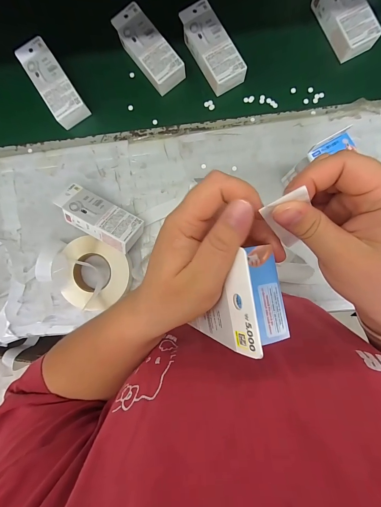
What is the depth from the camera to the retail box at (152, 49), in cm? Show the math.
Edges: (118, 13), (176, 85)
True span across the view ≈ 20.2 cm
Span in the image = √((176 - 118)² + (85 - 13)²) = 92 px
Focal length ≈ 260 px
Depth = focal length × true span / span in the image = 260 × 20.2 / 92 = 57.1 cm
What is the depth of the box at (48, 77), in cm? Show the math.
Edges: (26, 43), (78, 124)
True span across the view ≈ 21.2 cm
Span in the image = √((78 - 26)² + (124 - 43)²) = 96 px
Depth = focal length × true span / span in the image = 260 × 21.2 / 96 = 57.4 cm
